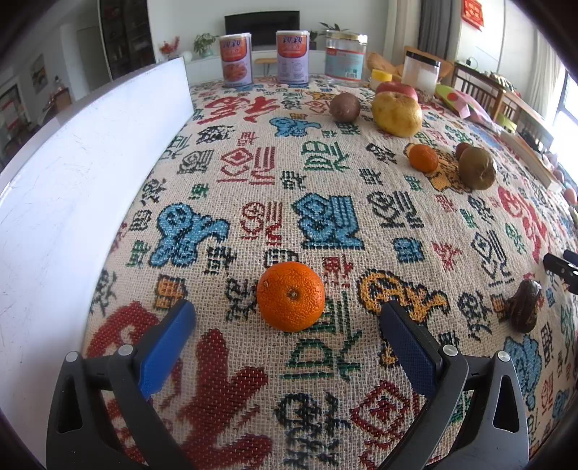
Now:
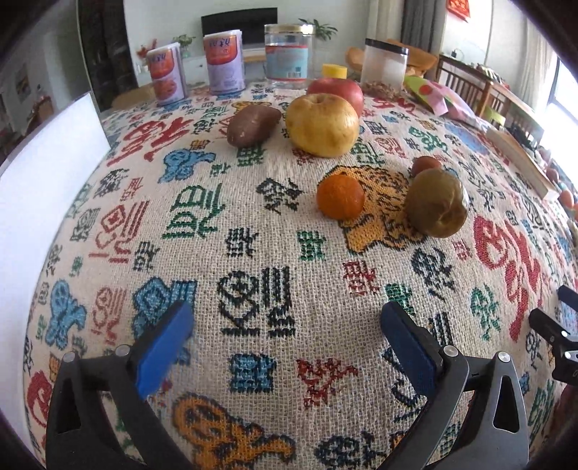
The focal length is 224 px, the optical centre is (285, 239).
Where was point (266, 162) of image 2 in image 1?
[363, 133]
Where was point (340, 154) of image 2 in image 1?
[410, 135]
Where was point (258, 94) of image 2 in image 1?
[324, 87]
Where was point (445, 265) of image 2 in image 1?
[486, 207]
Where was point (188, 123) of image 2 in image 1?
[274, 101]
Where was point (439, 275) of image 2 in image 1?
[484, 211]
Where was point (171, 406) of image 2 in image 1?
[356, 284]
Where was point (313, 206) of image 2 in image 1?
[405, 163]
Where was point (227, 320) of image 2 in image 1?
[381, 218]
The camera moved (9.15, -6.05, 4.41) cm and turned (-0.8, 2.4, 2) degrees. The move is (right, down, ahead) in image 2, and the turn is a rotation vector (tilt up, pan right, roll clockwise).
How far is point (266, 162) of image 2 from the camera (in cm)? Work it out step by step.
Match in image 1: (363, 133)
Lens distortion: too large to triangulate
Depth by eye ≈ 18.2 cm
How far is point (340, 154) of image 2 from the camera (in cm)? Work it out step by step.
Match in image 1: (410, 135)
Lens distortion: too large to triangulate
Depth by eye ≈ 18.0 cm
